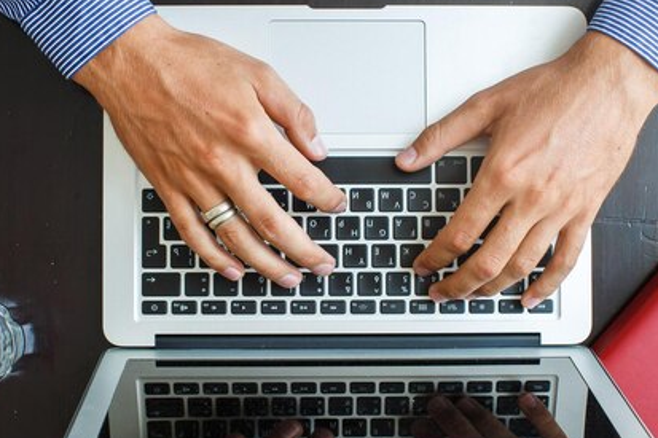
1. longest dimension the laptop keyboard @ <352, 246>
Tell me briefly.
End to end, the laptop keyboard @ <352, 246> spans about 26.4 cm.
